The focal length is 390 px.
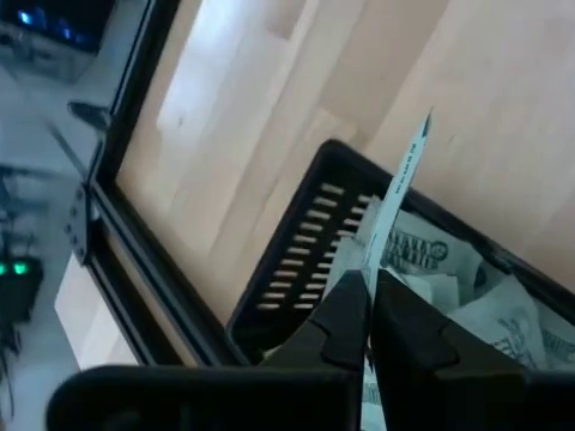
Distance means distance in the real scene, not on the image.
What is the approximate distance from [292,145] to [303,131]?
1.2cm

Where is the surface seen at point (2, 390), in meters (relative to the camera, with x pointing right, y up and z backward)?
(-2.261, -1.401, -3.221)

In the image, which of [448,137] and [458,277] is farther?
[448,137]

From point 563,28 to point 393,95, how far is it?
0.08m

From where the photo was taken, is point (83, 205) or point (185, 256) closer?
point (185, 256)

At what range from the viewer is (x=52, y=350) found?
2.70m

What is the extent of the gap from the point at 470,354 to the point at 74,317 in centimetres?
47.5

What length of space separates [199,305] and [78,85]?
294.7 centimetres

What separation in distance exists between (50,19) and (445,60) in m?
2.94

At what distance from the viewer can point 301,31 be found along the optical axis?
0.25 m

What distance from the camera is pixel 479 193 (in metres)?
0.17

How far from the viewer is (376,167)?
154 millimetres

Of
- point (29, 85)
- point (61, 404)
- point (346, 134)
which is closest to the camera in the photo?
point (61, 404)

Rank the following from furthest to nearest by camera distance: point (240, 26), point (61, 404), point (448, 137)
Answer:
point (240, 26) → point (448, 137) → point (61, 404)

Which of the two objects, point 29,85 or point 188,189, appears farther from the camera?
point 29,85

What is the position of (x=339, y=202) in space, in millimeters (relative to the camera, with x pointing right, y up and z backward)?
(25, 6, -184)

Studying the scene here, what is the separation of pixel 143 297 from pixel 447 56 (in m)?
0.30

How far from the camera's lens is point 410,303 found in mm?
80

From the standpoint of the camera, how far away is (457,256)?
158mm

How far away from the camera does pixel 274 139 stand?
0.26 metres

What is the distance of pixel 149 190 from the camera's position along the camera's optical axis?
1.172 feet

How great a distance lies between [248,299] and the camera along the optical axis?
188 mm

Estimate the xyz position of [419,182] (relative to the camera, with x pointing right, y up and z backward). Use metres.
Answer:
(0.066, 0.016, -0.190)
